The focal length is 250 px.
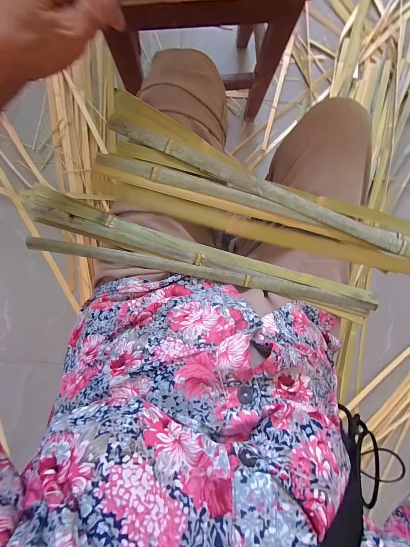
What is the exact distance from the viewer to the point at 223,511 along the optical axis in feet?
0.484

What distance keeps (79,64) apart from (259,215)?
0.712m

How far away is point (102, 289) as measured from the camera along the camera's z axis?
1.046ft

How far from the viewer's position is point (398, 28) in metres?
0.691

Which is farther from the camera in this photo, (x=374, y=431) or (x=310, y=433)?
(x=374, y=431)

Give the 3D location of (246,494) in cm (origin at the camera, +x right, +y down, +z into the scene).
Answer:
(2.4, 13.0, 14.7)

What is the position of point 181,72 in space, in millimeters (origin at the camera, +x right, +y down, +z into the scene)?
(-28, -246, 305)

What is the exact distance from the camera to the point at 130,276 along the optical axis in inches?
12.34

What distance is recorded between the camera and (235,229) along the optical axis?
0.288 m

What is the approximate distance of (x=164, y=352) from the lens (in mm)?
232

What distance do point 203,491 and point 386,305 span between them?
2.859 feet

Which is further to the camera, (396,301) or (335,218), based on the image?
(396,301)

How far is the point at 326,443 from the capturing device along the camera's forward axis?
0.192 metres

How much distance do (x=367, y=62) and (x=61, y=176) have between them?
0.929 metres

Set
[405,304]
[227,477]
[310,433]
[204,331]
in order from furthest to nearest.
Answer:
[405,304] → [204,331] → [310,433] → [227,477]

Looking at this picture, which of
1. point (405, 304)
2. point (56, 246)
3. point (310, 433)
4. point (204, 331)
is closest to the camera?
point (310, 433)

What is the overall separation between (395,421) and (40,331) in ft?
3.984

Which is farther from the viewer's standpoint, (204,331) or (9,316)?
(9,316)

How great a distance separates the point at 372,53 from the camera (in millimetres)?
712

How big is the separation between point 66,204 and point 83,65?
61.6 centimetres

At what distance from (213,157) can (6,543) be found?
0.351 metres

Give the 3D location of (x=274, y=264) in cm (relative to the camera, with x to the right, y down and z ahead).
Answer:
(9.2, -1.3, 33.4)

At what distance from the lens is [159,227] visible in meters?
0.312
